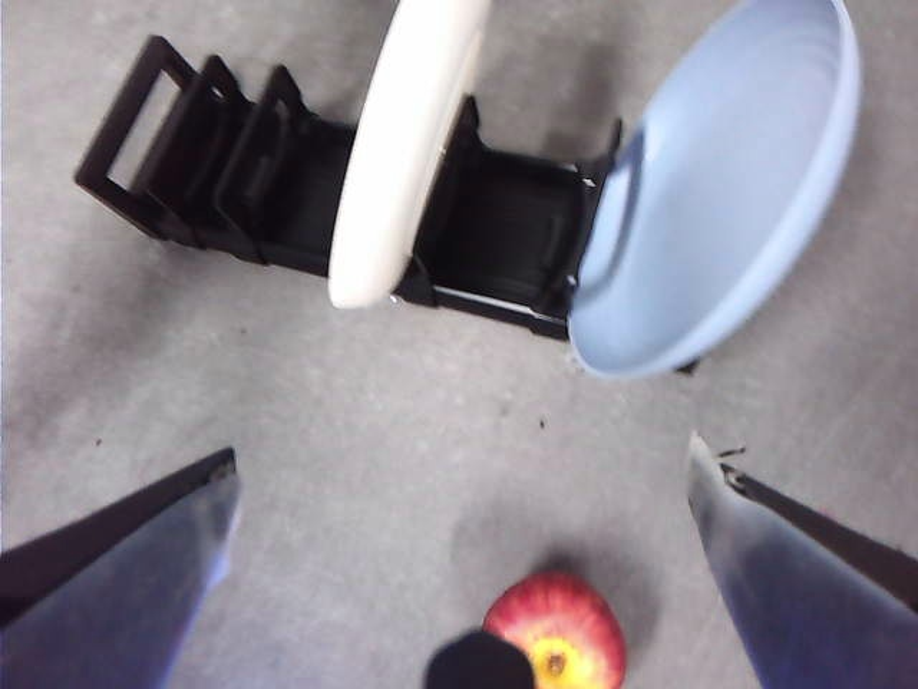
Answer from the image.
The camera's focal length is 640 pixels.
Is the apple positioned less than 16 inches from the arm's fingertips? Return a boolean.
True

